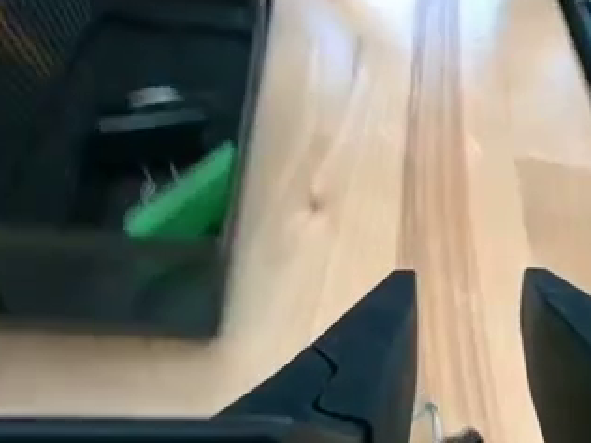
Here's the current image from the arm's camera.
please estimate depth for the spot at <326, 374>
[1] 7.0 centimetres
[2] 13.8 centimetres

1

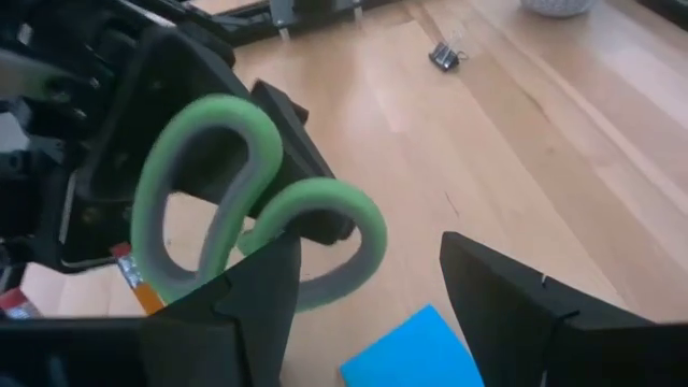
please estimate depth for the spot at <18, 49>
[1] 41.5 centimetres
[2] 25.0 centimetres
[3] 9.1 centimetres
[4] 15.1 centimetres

3

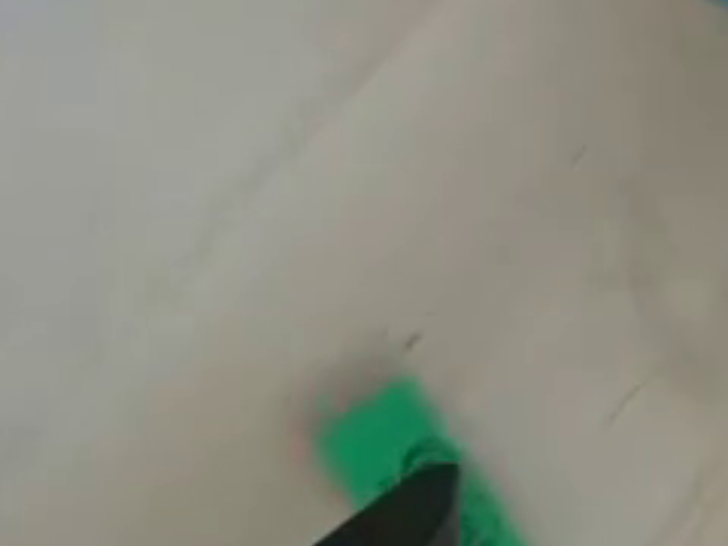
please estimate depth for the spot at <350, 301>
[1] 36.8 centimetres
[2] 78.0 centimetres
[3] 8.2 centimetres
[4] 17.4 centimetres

4

